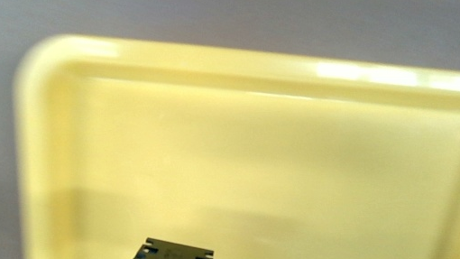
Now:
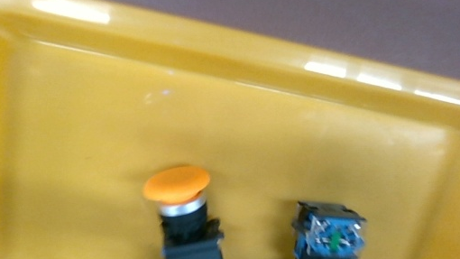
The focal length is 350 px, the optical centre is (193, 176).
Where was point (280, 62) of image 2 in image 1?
[303, 73]
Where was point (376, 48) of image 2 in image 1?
[392, 48]
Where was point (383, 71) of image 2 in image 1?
[398, 71]
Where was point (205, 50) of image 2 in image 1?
[236, 70]
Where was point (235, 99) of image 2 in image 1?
[266, 106]
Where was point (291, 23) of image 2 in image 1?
[311, 34]
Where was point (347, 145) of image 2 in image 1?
[371, 138]
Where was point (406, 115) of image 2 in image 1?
[425, 105]
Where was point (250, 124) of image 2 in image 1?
[280, 126]
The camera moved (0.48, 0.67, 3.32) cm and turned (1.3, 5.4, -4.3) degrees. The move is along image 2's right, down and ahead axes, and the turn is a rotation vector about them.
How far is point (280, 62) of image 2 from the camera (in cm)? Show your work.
In image 1: (303, 73)
Lens distortion: small
Without the rotation = (303, 73) rotated by (-1.3, -5.4, 4.3) degrees = (274, 91)
Shift in y = 91 - 62 = 29 px
Pixels from centre = 91 - 176 = -85 px
Depth = (focal length * move down - pixels from centre * move ahead) / shift = (350 * 0.67 - (-85) * 3.32) / 29 = (234.5 - (-282.2)) / 29 = 516.7 / 29 = 17.8 cm
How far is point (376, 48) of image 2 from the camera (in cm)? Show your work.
In image 1: (392, 48)
Lens distortion: small
Without the rotation = (392, 48) rotated by (-1.3, -5.4, 4.3) degrees = (357, 76)
Shift in y = 76 - 48 = 28 px
Pixels from centre = 76 - 176 = -100 px
Depth = (focal length * move down - pixels from centre * move ahead) / shift = (350 * 0.67 - (-100) * 3.32) / 28 = (234.5 - (-332)) / 28 = 566.5 / 28 = 20.2 cm
